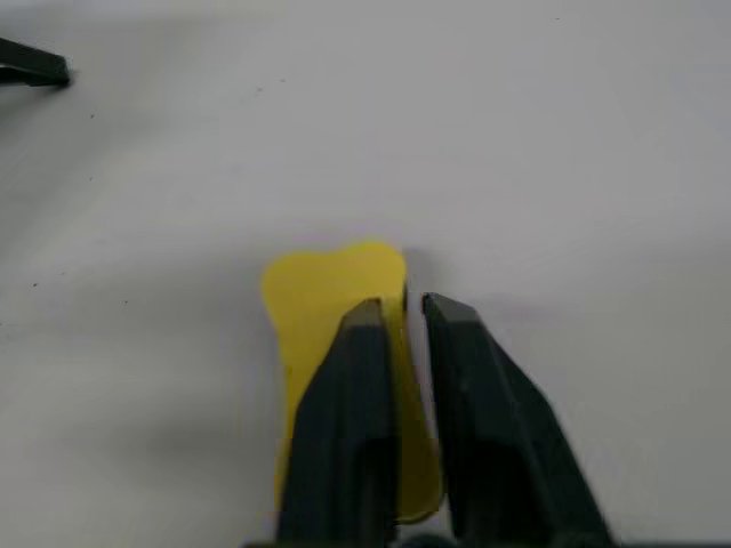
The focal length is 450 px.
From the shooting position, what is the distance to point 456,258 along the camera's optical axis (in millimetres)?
130

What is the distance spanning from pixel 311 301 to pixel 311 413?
4.3cm

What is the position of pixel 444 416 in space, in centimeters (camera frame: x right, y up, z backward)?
(1.5, -2.4, -7.7)

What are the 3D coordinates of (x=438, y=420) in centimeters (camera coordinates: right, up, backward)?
(1.5, -2.7, -8.3)

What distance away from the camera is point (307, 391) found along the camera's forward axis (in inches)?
2.70

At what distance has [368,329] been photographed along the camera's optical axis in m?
0.081

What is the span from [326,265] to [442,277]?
0.036m

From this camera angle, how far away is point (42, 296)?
135mm

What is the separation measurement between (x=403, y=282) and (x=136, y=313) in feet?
0.257

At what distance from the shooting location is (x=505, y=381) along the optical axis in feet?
0.224

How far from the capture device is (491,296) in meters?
0.123

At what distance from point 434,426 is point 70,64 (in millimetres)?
235

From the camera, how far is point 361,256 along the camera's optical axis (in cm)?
11.2

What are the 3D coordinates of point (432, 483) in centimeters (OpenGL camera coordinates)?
(1.3, -3.7, -7.9)

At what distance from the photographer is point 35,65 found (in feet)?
0.608

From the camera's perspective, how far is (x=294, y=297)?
106 millimetres
